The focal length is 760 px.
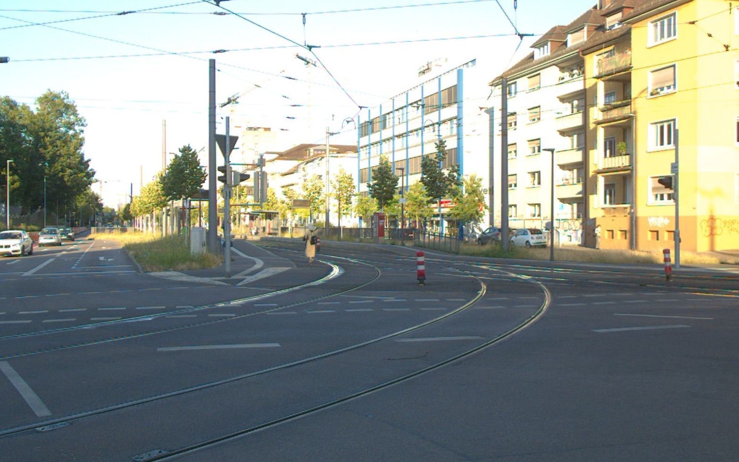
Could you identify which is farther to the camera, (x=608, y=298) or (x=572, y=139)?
(x=572, y=139)

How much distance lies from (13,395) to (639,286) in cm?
1478

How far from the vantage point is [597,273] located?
903 inches

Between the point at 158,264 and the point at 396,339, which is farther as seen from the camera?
the point at 158,264

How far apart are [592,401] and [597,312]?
6889mm

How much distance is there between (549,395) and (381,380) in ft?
5.51

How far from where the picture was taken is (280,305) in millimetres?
14483

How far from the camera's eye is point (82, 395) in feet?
22.8

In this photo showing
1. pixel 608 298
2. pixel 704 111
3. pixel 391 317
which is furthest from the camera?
pixel 704 111

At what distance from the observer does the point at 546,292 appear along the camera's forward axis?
17.0m

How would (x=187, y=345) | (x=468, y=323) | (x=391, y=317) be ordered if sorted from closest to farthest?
(x=187, y=345) → (x=468, y=323) → (x=391, y=317)

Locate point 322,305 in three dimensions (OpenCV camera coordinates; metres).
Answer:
(-0.88, 1.34, 14.43)

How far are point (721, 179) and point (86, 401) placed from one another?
47171mm

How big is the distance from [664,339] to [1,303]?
13057 millimetres

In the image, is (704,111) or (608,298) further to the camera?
(704,111)

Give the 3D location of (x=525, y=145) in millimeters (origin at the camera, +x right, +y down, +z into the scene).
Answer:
(14264, -7493, 70374)

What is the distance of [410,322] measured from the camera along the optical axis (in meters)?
12.0

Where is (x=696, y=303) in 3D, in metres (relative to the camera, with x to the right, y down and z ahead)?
(5.96, 1.26, 14.08)

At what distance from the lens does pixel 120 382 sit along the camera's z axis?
297 inches

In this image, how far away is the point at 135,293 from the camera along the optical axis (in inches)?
690

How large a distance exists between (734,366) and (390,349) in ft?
12.5

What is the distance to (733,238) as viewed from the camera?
155ft

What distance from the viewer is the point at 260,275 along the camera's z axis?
22217 millimetres
